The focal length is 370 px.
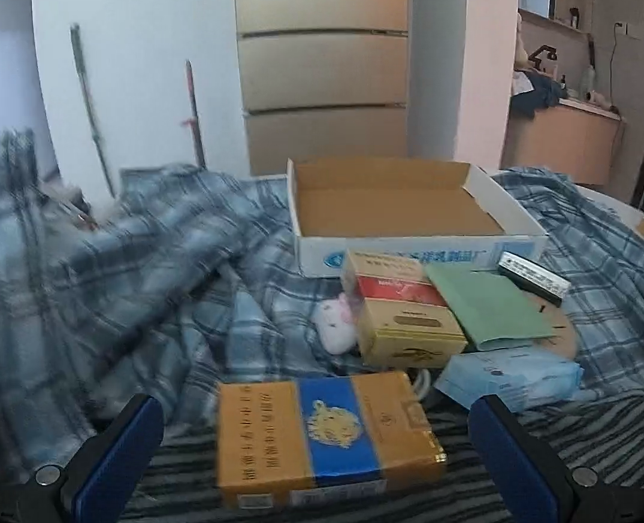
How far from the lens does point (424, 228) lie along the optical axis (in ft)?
1.253

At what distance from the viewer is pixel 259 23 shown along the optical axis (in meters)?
0.899

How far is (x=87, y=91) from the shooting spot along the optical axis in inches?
50.09

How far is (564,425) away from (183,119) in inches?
65.77

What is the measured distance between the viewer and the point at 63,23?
105.2cm

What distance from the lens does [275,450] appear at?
0.398ft

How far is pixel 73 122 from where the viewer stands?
1.322 m

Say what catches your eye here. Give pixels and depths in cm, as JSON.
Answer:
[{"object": "cardboard tray", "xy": [407, 215], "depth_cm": 40.6}, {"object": "small white plush toy", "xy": [335, 321], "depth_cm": 23.8}, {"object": "round tan cushion", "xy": [561, 332], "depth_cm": 23.1}, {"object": "plaid blanket", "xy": [35, 275], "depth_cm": 11.0}, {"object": "orange-and-blue carton", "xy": [326, 438], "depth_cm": 12.9}, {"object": "yellow-and-red box", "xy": [401, 315], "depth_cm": 19.7}]

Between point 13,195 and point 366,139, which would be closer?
point 13,195

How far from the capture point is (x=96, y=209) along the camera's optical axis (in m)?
0.449

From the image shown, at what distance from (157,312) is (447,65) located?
1.429 metres

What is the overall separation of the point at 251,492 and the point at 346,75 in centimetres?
114.3

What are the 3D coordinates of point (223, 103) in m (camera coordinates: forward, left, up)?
(1.470, 0.427, 0.699)

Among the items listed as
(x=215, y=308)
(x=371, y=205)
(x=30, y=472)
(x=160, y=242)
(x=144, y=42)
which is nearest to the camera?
(x=30, y=472)

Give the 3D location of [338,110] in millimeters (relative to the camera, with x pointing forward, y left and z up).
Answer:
(1093, -53, 477)

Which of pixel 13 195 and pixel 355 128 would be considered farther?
pixel 355 128

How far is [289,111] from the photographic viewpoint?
1072 millimetres

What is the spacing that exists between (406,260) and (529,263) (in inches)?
4.33
